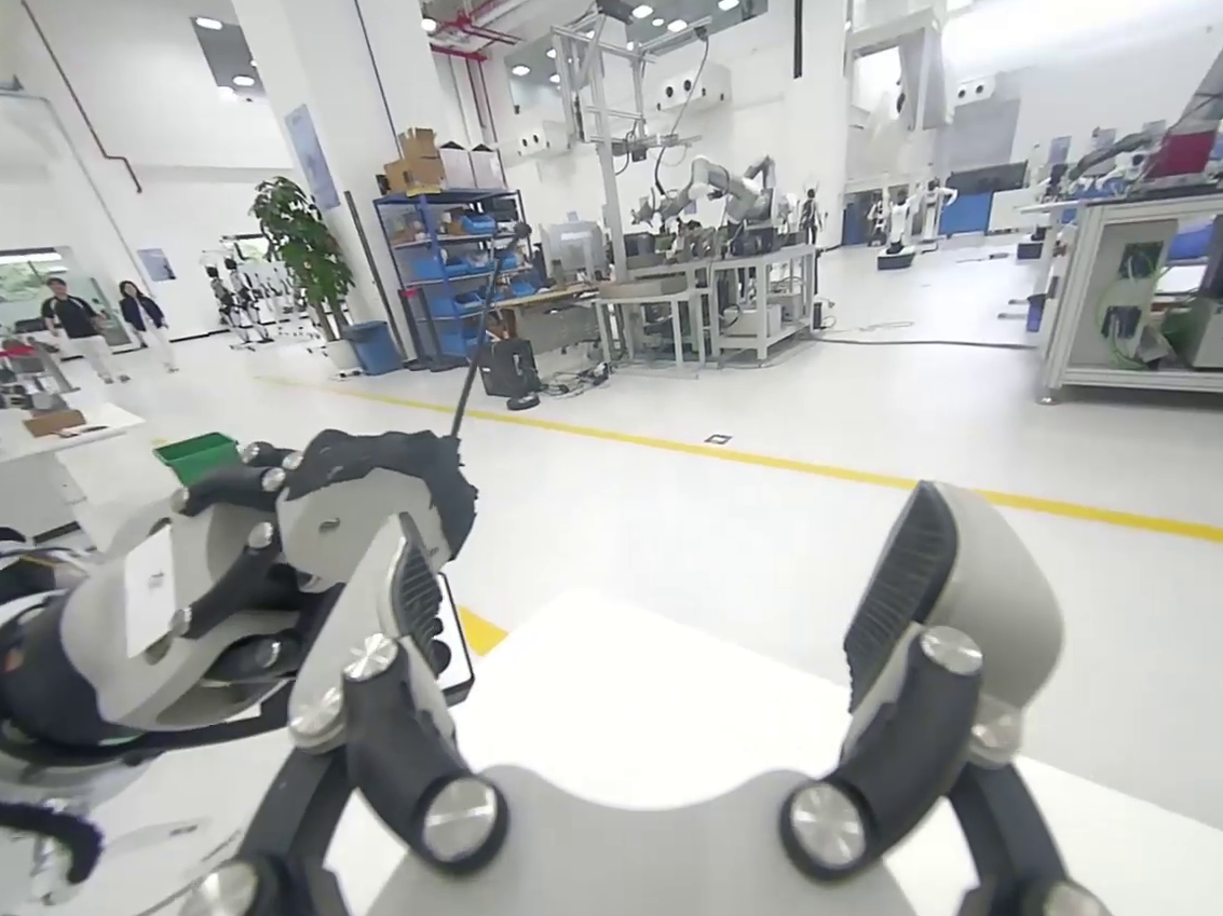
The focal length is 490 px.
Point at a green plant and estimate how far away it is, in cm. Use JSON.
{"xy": [287, 215], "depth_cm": 445.5}
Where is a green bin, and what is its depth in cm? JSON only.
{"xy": [181, 452], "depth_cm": 196.9}
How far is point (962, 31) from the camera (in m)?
4.976
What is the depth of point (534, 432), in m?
3.140
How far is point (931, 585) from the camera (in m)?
0.080
